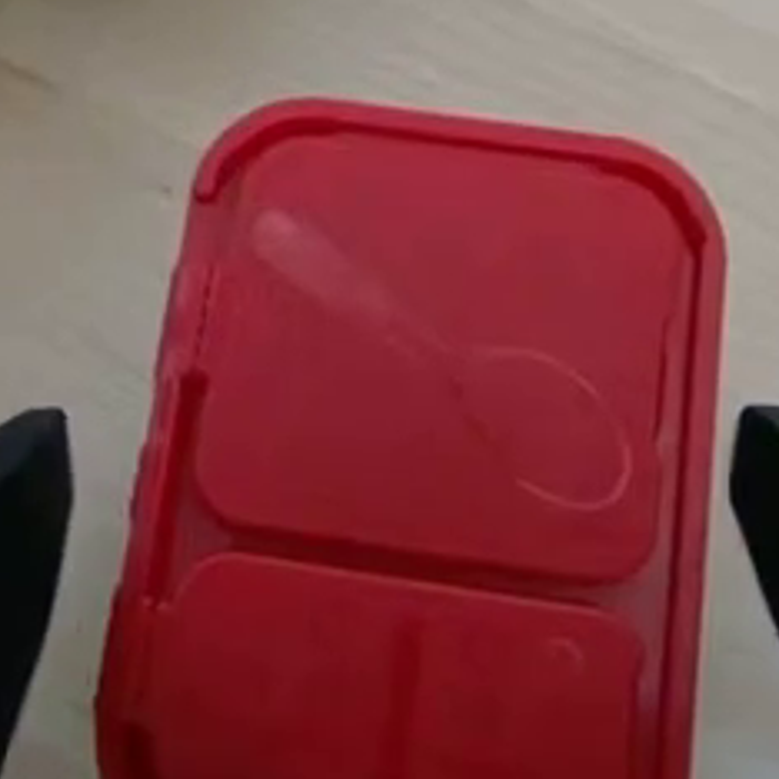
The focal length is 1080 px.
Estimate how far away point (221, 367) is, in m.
0.094
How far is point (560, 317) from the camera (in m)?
0.093
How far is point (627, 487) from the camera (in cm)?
9.0
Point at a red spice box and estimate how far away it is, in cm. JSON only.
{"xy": [421, 491], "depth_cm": 9.0}
